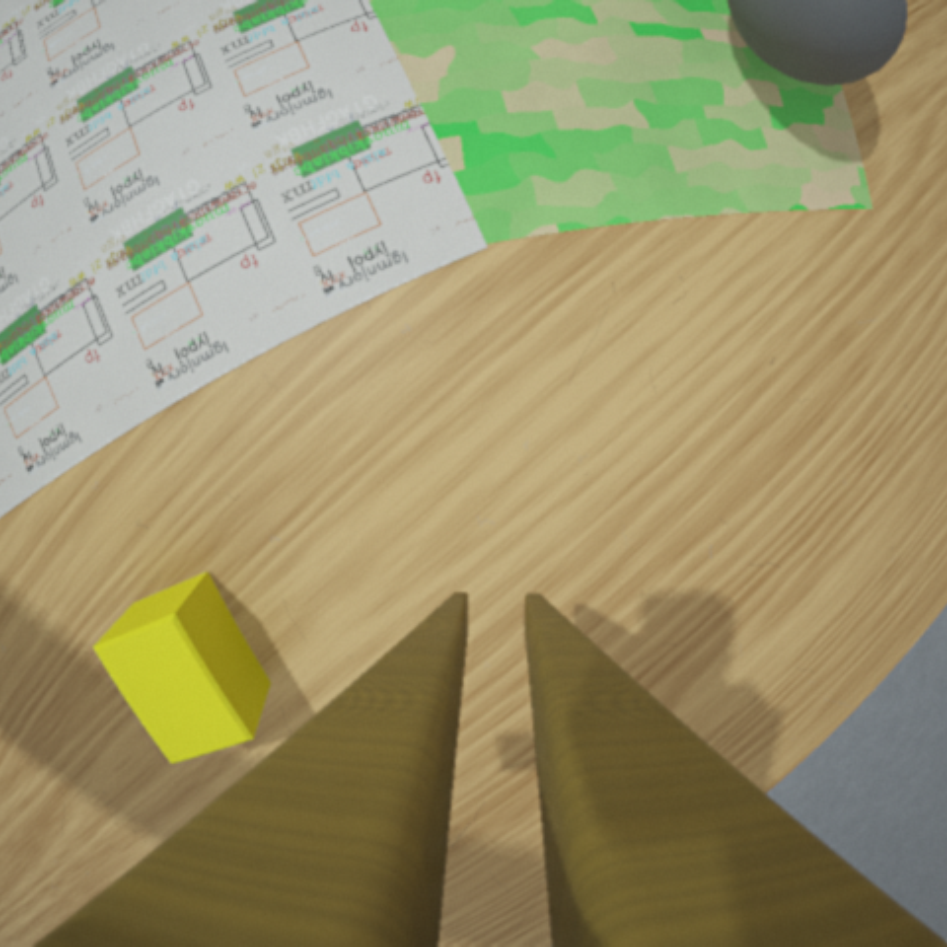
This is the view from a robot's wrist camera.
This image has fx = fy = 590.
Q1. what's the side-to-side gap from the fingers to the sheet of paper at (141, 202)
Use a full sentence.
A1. Relative to the jaws, the side-to-side position of the sheet of paper is 4.7 inches left.

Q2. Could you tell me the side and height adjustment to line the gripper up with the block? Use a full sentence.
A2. For the TCP to aim directly at the block, the required in-plane correction is 3.7 inches left and 1.0 inches down.

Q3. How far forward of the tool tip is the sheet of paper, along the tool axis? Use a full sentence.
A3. Moving straight along its axis, the tool tip reaches the level of the sheet of paper after 1.3 inches.

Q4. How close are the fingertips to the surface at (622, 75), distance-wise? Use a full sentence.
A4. The separation between the fingertips and the surface at (622, 75) measures 7.3 inches.

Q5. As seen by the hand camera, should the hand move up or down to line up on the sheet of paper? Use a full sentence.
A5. In the gripper's camera frame, the direction toward the sheet of paper is up.

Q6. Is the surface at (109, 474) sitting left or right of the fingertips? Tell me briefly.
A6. The surface at (109, 474) is positioned to the gripper's left.

